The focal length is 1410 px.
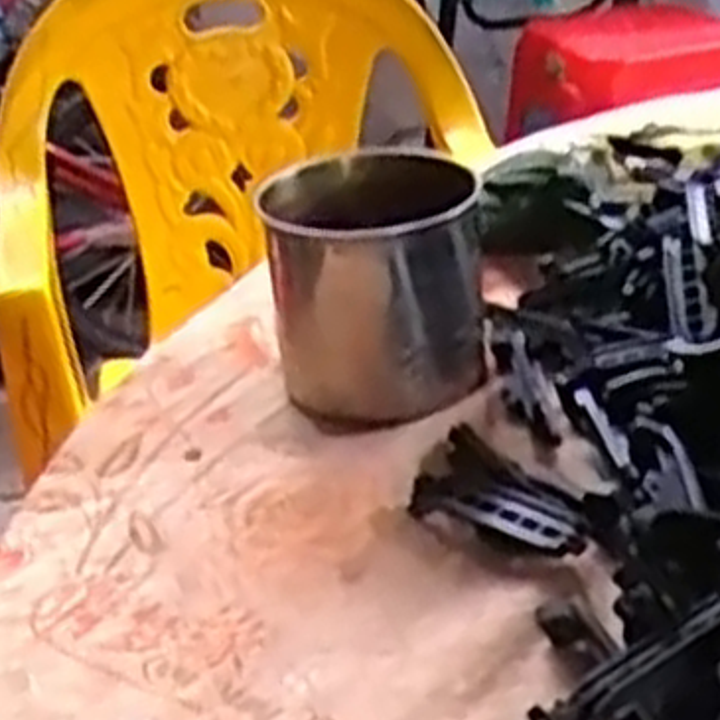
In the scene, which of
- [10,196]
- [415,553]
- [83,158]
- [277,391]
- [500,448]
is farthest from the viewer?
[83,158]

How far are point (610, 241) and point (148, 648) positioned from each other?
11.95 inches

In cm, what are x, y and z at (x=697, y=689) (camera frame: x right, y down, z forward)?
(9.6, 9.4, 40.8)

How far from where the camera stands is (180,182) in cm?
179.1

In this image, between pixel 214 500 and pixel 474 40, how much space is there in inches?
94.76

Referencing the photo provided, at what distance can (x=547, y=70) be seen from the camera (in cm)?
208.2

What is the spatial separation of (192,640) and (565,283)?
267 millimetres

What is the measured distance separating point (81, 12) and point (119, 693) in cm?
131.1

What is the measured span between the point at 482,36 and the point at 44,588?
247.9cm

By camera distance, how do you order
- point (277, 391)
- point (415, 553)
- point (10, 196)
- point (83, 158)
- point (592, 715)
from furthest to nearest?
point (83, 158)
point (10, 196)
point (277, 391)
point (415, 553)
point (592, 715)

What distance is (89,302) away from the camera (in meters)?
2.361

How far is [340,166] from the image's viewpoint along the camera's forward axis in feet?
2.089

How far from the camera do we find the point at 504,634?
469mm

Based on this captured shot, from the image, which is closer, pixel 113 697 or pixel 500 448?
pixel 113 697

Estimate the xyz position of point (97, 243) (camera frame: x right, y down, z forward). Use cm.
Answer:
(-43.1, -19.2, 232.1)

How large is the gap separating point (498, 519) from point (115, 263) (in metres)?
1.903

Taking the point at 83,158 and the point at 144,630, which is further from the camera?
the point at 83,158

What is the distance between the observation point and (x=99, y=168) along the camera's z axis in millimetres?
2411

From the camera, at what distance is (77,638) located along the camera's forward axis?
0.491 m

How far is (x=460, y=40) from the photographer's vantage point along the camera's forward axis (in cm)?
281.7

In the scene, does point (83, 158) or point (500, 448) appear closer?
point (500, 448)

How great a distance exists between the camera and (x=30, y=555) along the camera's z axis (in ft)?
1.742

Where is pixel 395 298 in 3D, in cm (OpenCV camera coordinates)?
(1.4, -2.5, 57.4)
